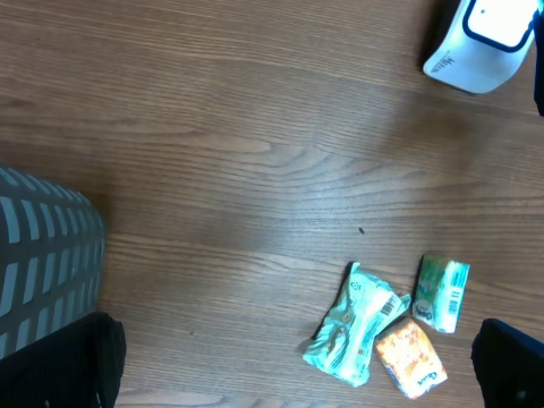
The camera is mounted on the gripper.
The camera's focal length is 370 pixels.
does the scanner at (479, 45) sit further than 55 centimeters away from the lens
no
